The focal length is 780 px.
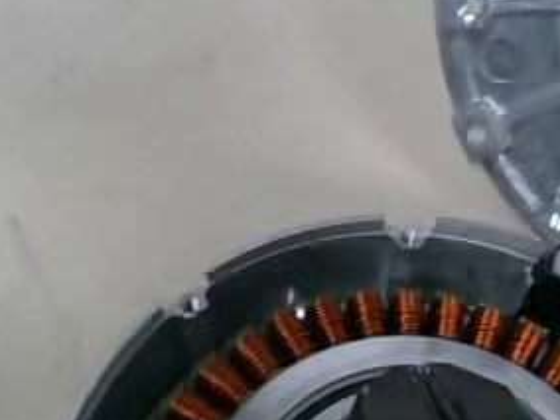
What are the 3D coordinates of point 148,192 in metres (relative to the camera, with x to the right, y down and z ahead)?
(-0.025, -0.003, 0.156)

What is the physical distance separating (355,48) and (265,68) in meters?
0.02

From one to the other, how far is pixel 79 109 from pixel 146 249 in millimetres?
39

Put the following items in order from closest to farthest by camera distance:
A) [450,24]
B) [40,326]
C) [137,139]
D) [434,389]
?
[434,389], [450,24], [40,326], [137,139]

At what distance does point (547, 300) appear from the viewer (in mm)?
116

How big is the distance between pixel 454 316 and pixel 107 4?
0.382ft

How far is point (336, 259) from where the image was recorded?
11.8 cm

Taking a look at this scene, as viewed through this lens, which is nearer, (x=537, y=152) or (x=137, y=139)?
(x=537, y=152)

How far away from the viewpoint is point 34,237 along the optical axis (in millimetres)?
149

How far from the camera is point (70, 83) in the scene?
0.569 feet

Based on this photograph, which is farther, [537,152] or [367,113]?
[367,113]

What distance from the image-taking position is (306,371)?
0.355 ft

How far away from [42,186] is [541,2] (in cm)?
9.9

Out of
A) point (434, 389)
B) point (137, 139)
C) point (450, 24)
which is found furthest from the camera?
point (137, 139)

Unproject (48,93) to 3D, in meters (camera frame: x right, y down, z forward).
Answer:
(-0.049, -0.024, 0.171)

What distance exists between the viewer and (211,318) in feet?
0.37

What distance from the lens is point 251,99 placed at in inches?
6.77

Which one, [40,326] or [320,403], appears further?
[40,326]

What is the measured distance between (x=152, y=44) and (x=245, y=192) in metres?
0.05

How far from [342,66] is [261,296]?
0.08m

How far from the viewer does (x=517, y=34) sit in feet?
0.34

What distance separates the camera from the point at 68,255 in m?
0.15

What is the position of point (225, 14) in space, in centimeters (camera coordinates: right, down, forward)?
(-1.2, -4.5, 18.8)
